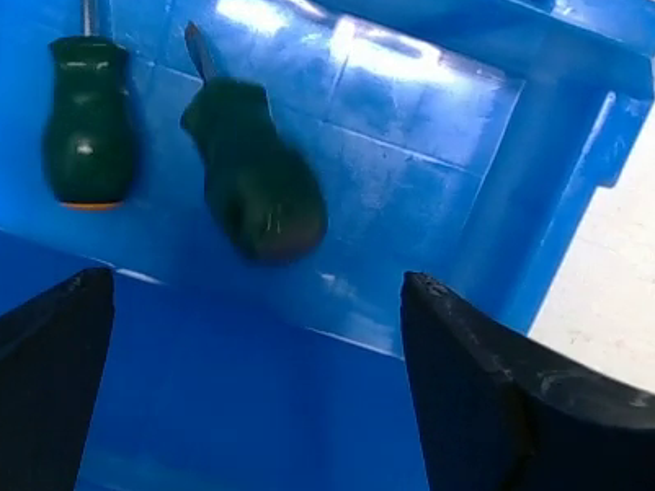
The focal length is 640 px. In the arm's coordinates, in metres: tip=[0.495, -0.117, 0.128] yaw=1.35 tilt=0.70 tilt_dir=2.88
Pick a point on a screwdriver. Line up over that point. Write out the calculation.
Screwdriver: pixel (90, 154)
Going straight down, the gripper lands at: (258, 205)
Error right in the image ≈ -0.058 m
Error up in the image ≈ 0.023 m
Image right, in the arm's axes = (cos(yaw), sin(yaw)) = (cos(1.35), sin(1.35)) = (0.219, 0.976)
Image up, in the arm's axes = (-sin(yaw), cos(yaw)) = (-0.976, 0.219)
Move = error right * image right + error up * image up = -0.058 * (0.219, 0.976) + 0.023 * (-0.976, 0.219) = (-0.035, -0.052) m
Target = tip + move = (0.495, -0.117) + (-0.035, -0.052) = (0.460, -0.169) m
Length of the move = sqrt((-0.035)^2 + (-0.052)^2) = 0.063 m
Lined up already (within 0.02 m)? 0.063 >= 0.02, so no
